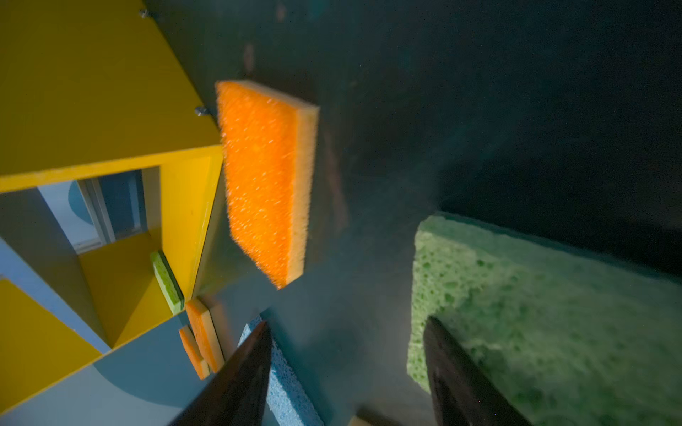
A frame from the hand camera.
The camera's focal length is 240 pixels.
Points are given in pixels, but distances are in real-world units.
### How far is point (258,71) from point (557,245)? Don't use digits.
Seven inches.

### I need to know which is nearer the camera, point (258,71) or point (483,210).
Point (483,210).

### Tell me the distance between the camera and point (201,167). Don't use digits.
Nine inches.

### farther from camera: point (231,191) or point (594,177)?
Point (231,191).

